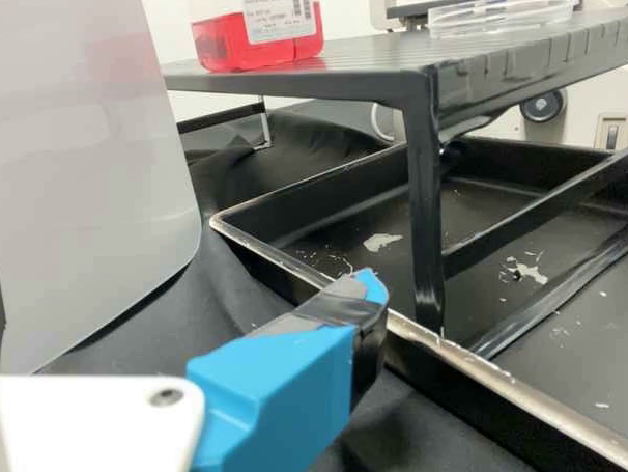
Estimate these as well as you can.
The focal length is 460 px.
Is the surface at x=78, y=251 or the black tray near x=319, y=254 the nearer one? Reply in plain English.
The nearer one is the surface at x=78, y=251.
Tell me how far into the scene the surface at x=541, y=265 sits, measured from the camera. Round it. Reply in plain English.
The camera is 12 inches from the surface at x=541, y=265.
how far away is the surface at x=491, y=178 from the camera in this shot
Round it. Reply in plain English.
Roughly 18 inches from the viewpoint.
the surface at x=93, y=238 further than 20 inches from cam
Nope.
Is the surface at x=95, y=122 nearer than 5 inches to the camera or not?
Nope.
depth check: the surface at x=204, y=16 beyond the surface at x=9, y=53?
Yep.
